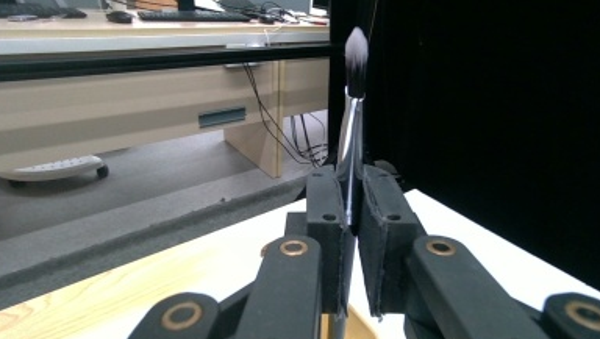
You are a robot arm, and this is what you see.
What is the distance between the camera and the thin brush near <352, 144>?
~10.1 centimetres

checking depth order, the spot at <41, 299> or the spot at <60, 3> nearer the camera?
the spot at <41, 299>

The spot at <508, 69> or the spot at <555, 285>: which one is nearer the camera?
the spot at <555, 285>

Range to the spot at <380, 255>?
~8.0 centimetres

how far away is the spot at <442, 16> from the camera in this shot
~109.2 centimetres

the depth at the spot at <224, 142>?
~216.6 centimetres

Please compute the straight-line distance between the thin brush near <352, 144> and the spot at <555, 285>.
~41.5 centimetres

